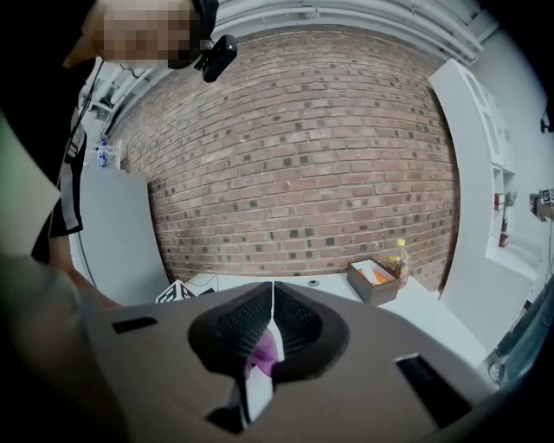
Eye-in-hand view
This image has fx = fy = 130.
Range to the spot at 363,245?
Close to 59.4cm.
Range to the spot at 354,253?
Close to 60.7cm.
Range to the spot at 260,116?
Close to 57.2cm.
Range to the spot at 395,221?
Close to 54.8cm.
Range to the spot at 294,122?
Close to 55.4cm.
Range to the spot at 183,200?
Close to 71.2cm.
